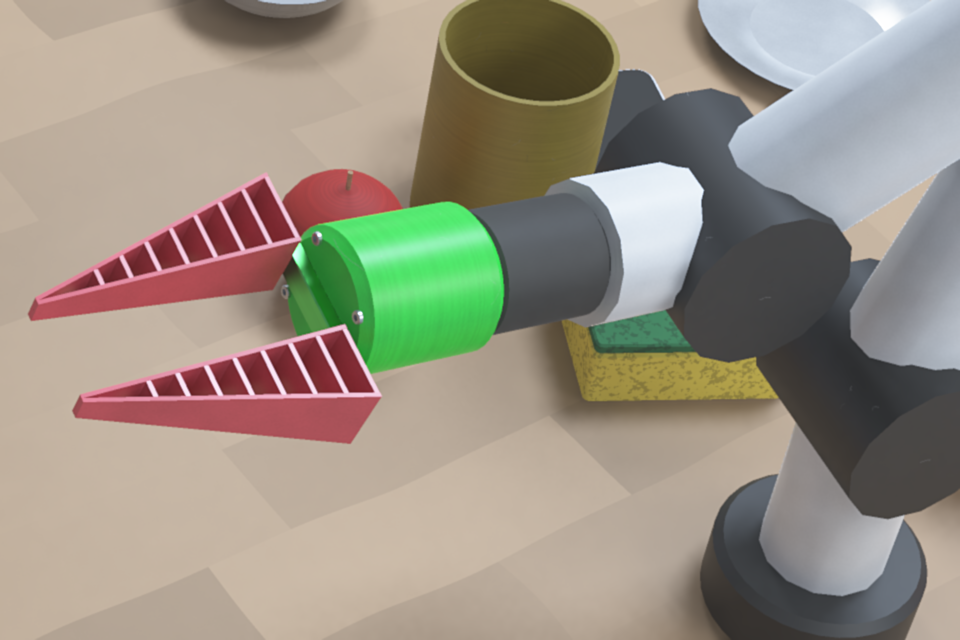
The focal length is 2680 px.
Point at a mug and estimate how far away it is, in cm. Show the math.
Pixel: (502, 131)
Endpoints: (428, 93), (605, 125)
Size in the image = sqrt((605 - 428)**2 + (125 - 93)**2) = 180 px
Real size ~ 8.6 cm
Depth = focal length * real size / size in the image = 2680 * 8.6 / 180 = 128.0 cm
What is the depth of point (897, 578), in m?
1.163
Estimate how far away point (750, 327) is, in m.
1.032
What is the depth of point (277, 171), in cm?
135.2
